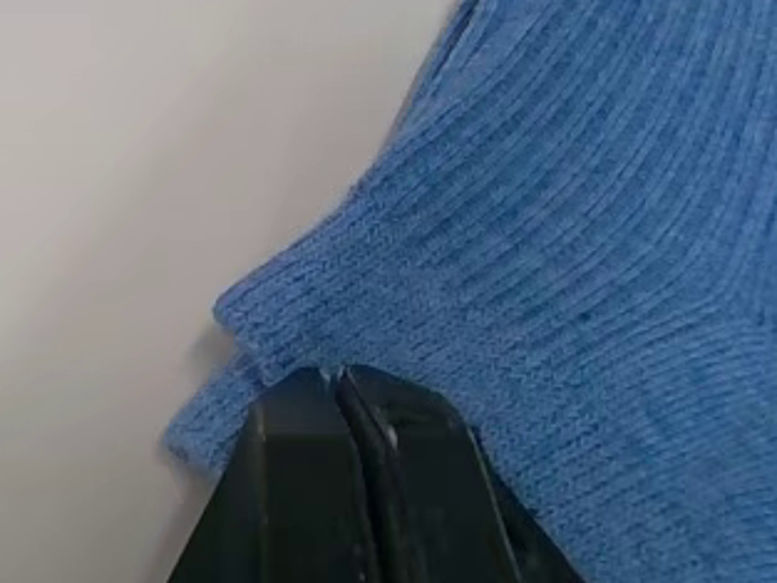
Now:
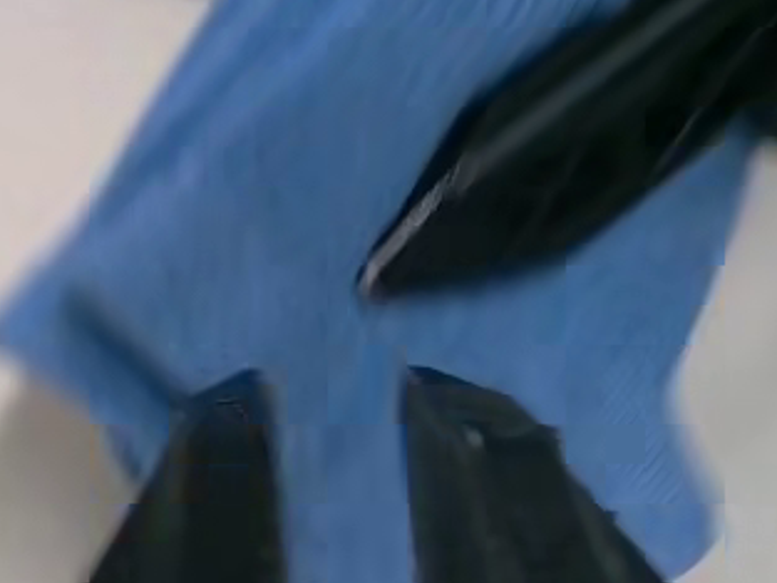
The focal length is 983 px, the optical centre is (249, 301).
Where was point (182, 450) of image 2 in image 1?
on the gripper
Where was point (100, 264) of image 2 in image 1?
moved
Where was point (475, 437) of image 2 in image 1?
on the gripper
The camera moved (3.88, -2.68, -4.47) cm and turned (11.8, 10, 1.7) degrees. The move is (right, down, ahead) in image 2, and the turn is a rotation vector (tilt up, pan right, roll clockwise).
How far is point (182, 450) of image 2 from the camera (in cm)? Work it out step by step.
In image 1: it moves with the camera, so can't triangulate
Depth by eye ≈ 7.8 cm
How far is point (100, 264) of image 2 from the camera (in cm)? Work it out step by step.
In image 1: it moved, so can't triangulate
Depth by eye ≈ 11.6 cm
